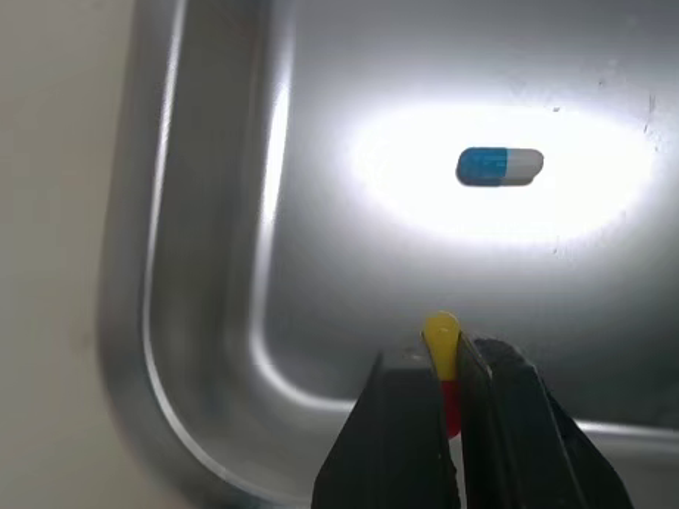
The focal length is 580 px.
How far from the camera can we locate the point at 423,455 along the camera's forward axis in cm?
6.3

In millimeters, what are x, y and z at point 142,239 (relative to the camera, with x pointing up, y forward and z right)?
(3, 132, -43)

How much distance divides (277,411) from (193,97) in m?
0.076

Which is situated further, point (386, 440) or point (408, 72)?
point (408, 72)

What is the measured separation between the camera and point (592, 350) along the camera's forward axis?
5.47 inches

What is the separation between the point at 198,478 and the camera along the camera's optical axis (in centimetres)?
11.8

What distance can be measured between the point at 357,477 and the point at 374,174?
98mm

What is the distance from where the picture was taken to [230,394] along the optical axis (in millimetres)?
133

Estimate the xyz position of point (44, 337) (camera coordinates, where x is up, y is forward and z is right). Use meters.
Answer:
(-0.021, 0.151, -0.074)

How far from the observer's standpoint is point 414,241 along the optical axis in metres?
0.147

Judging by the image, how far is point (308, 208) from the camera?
0.152m

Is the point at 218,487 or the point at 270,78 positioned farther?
the point at 270,78

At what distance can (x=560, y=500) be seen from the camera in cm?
5.7

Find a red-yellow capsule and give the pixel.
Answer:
(442, 352)

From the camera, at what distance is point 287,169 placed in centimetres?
15.3

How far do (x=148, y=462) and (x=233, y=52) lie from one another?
10.2 cm

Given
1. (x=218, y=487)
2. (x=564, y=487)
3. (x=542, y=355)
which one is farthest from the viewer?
(x=542, y=355)

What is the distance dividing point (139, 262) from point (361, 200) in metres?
0.055
